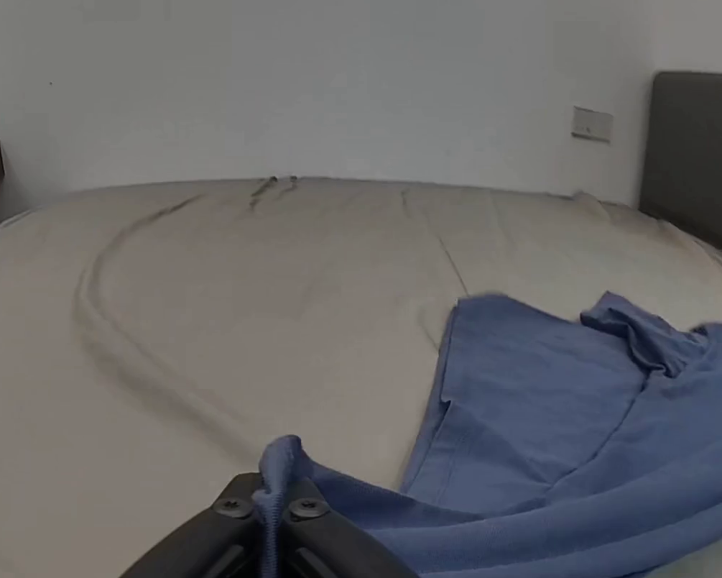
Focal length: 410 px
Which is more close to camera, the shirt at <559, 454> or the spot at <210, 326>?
The shirt at <559, 454>, I think.
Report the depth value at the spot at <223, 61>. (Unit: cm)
Roughly 99.1 centimetres.
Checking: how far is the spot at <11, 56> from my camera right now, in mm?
The camera is 836 millimetres from the spot at <11, 56>.
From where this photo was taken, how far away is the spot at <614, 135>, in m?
About 1.205 metres.
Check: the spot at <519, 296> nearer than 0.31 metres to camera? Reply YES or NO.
NO
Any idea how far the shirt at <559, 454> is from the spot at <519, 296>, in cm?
That's roughly 28.6 centimetres.
